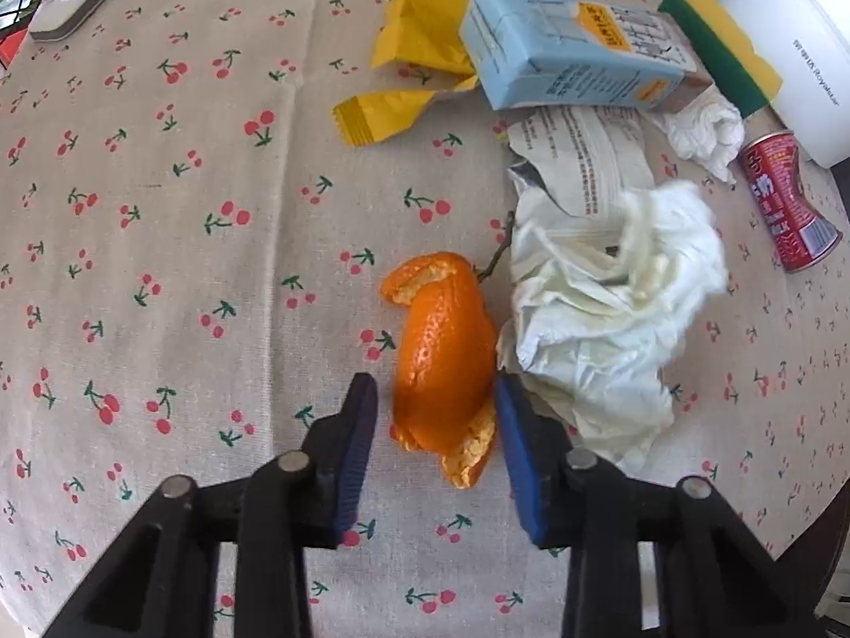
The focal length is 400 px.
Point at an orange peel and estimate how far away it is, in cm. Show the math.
Pixel: (447, 358)
Edge pixels: (394, 374), (496, 367)
Apparent span = √((496 - 394)² + (374 - 367)²) = 102 px
Actual span ≈ 3.1 cm
Depth = focal length × actual span / apparent span = 400 × 3.1 / 102 = 12.2 cm
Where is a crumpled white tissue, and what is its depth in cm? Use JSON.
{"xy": [608, 306], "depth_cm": 11.0}
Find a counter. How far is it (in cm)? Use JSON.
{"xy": [129, 267], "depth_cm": 11.9}
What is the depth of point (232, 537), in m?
0.064
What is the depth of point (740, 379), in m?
0.151
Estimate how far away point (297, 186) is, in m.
0.141
